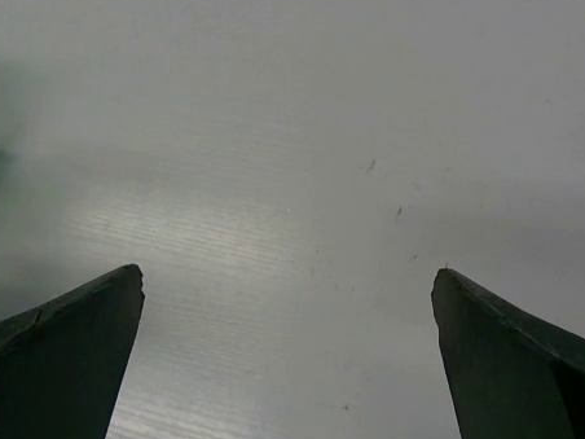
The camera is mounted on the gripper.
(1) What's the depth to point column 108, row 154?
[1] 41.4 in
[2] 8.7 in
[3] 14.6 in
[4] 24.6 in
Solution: 3
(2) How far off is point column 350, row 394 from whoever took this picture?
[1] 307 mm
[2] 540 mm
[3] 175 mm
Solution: 1
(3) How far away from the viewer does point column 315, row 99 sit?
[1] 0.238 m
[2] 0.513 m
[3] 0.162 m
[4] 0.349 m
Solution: 4
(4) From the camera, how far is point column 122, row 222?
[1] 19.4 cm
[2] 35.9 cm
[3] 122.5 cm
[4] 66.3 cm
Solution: 2
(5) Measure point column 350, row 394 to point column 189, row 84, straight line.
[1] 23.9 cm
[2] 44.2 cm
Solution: 1
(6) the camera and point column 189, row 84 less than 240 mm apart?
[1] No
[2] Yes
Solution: 1
